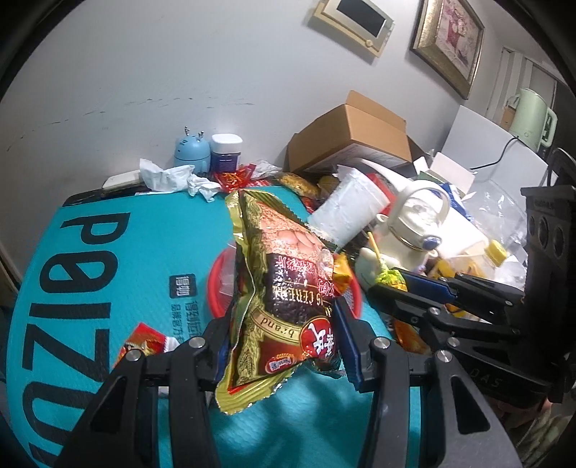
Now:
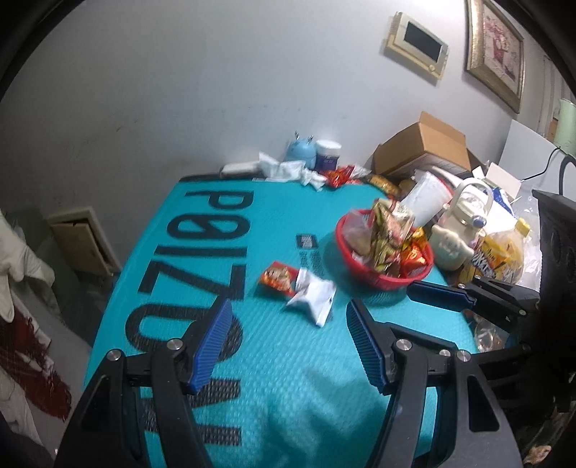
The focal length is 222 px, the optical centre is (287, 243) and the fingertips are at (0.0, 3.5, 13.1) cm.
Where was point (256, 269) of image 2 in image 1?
[120, 335]
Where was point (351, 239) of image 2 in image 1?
[228, 289]
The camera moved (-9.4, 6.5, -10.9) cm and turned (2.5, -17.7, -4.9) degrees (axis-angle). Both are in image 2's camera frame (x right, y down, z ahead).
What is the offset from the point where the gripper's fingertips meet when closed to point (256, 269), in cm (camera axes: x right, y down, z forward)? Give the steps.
Same point in image 1: (120, 335)
Lens distortion: too large to triangulate
Depth ≈ 35.2 cm
Right of the camera = (x - centre x) × depth / focal length = (256 - 287) × 35.2 / 222 = -4.9 cm
Down from the camera = (y - centre y) × depth / focal length = (269 - 243) × 35.2 / 222 = 4.1 cm
From the fingertips = (right, down, depth) - fingertips = (-4.9, 4.1, 35.2) - (0.0, 3.5, 13.1) = (-4.9, 0.6, 22.1) cm
If I closed now, would that point be between the fingertips? no
